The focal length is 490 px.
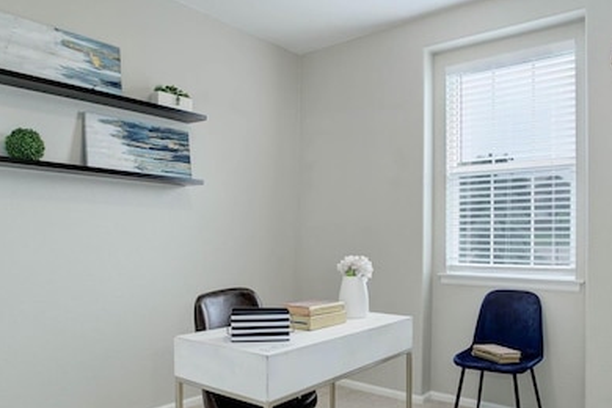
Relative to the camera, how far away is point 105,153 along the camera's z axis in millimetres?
3129

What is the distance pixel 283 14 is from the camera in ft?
12.5

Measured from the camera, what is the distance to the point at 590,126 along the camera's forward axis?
2.87 meters

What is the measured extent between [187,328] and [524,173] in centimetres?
263

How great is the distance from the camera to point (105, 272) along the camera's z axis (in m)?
3.17

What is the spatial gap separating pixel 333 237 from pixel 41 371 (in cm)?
228

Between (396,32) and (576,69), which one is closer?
(576,69)

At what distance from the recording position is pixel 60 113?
3016mm

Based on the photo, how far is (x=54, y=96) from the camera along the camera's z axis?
2.99 metres

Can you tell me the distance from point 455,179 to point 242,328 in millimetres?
2369

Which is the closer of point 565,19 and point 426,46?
point 565,19

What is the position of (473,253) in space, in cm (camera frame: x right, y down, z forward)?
(125, 37, 356)

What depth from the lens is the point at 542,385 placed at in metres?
3.07

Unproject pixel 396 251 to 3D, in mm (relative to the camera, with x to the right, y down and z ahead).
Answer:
(711, 379, 3765)

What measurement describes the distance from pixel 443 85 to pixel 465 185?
0.79m

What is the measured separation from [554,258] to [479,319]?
2.13 feet

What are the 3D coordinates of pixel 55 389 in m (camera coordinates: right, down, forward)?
(-1.43, 1.08, 2.89)

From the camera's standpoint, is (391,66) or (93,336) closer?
(93,336)

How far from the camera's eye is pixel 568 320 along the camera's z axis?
3006 mm

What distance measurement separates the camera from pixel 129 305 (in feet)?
10.7

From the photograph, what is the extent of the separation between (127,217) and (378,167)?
1885 millimetres
